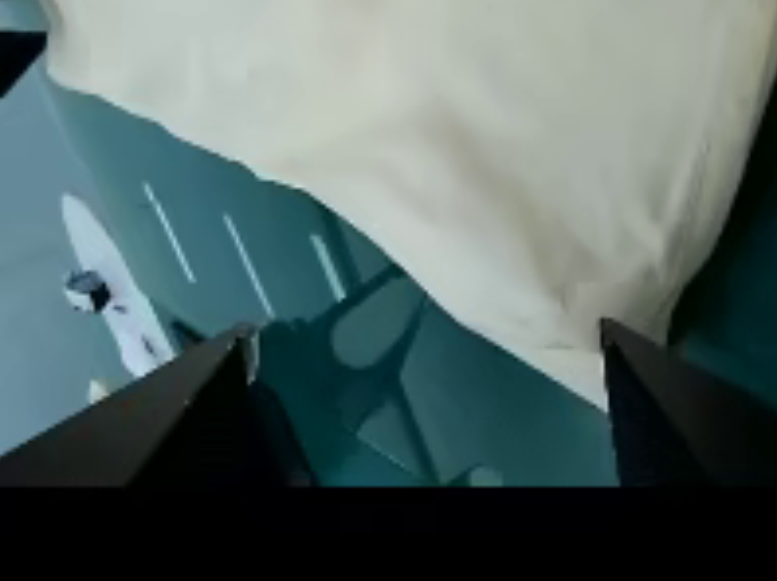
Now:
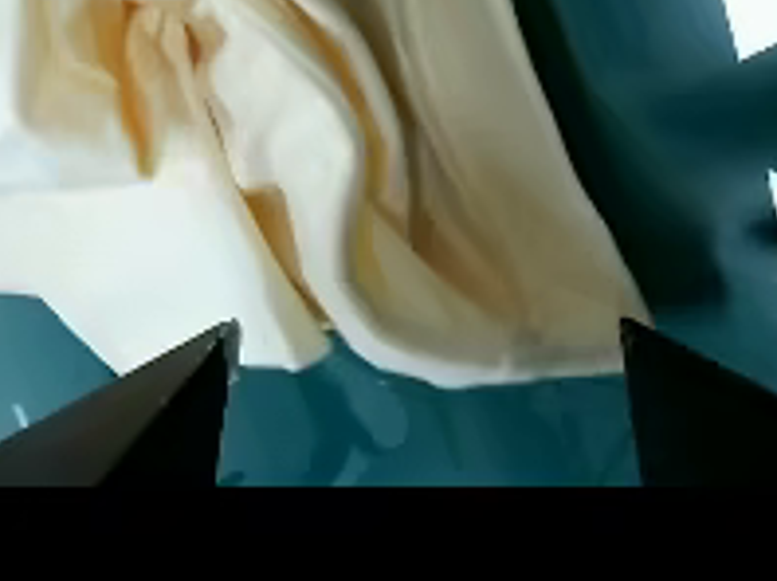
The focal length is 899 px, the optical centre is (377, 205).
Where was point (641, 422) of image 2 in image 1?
on the gripper
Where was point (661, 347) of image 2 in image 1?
on the gripper
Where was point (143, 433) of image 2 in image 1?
on the gripper
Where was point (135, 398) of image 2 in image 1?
on the gripper
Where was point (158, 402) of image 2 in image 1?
on the gripper
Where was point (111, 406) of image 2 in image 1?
on the gripper
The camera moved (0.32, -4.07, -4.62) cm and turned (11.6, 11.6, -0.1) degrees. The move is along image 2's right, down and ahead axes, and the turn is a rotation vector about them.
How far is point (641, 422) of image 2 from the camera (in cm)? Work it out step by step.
In image 1: it moves with the camera, so can't triangulate
Estimated depth ≈ 15.1 cm
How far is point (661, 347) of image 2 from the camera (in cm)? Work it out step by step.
In image 1: it moves with the camera, so can't triangulate
Estimated depth ≈ 14.8 cm
